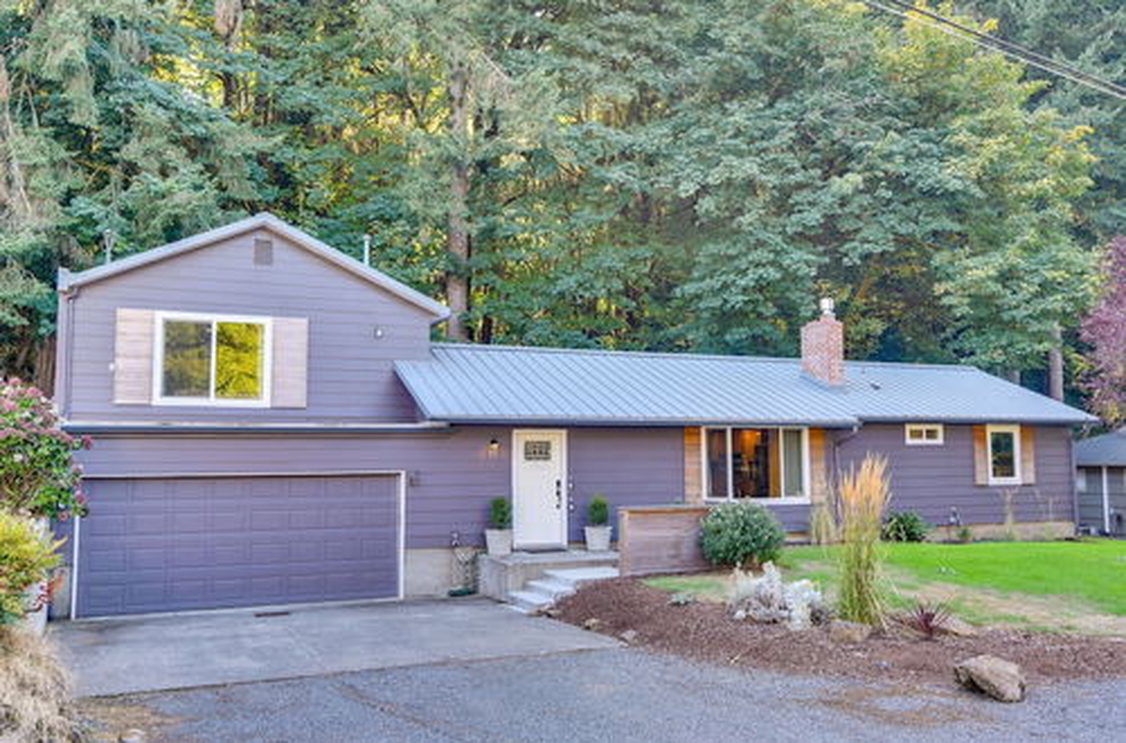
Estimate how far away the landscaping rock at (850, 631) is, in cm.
777.1
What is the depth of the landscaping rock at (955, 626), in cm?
798.8
